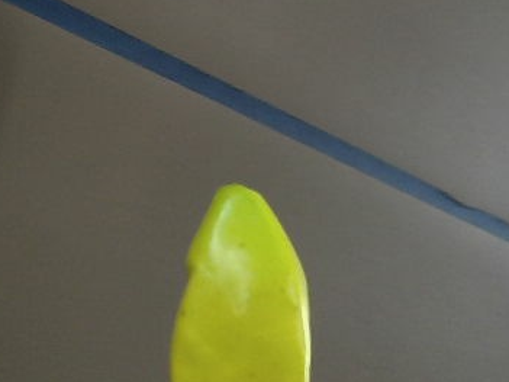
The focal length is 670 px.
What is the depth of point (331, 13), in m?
0.322
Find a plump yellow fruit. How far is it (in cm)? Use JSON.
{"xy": [241, 340], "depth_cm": 14.0}
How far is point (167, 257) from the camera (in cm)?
27.8
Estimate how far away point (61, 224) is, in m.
0.258
